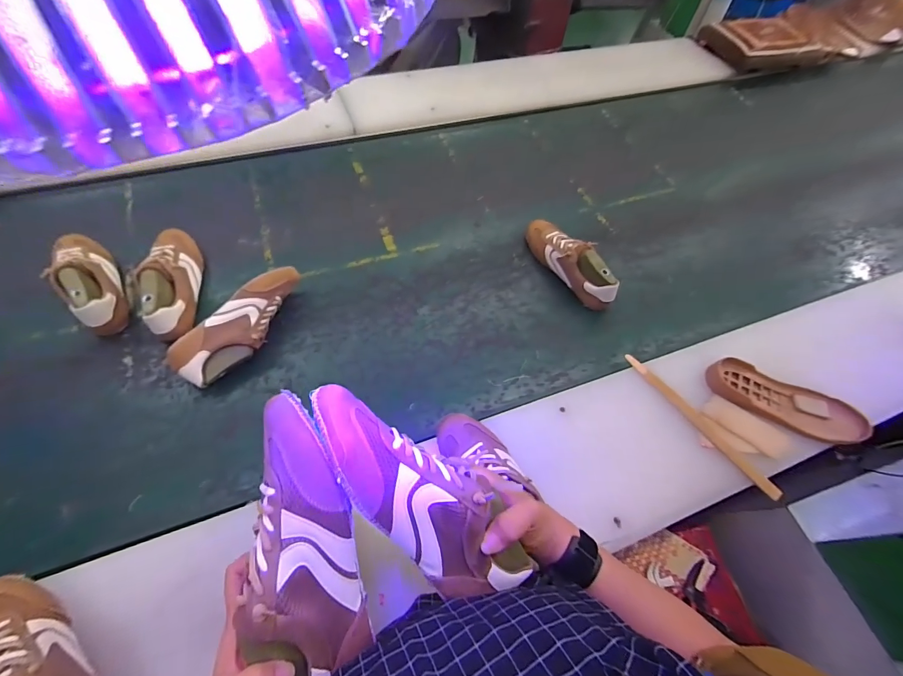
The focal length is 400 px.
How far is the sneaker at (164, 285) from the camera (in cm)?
78.1
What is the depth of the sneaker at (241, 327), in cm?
73.3
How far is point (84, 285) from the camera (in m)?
0.731
